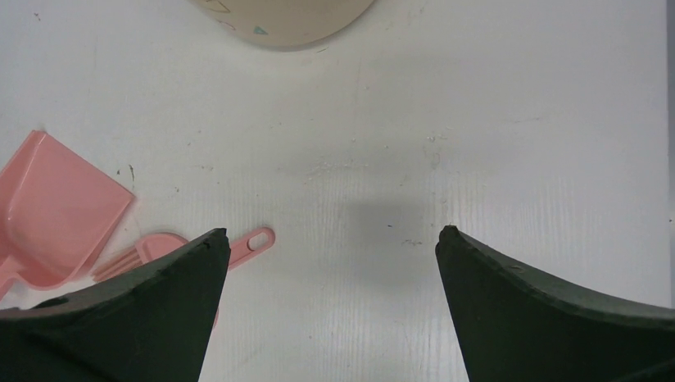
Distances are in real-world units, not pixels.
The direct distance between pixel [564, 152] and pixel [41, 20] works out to 0.55 metres.
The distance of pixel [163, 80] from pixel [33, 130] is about 0.17 metres.
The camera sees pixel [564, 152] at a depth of 0.30 metres.
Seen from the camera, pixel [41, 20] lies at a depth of 0.39 metres.
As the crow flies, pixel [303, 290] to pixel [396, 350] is 0.10 metres.
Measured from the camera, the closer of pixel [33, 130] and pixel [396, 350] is pixel [396, 350].
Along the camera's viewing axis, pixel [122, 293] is 0.08 metres out.
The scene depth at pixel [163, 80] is 0.36 metres.
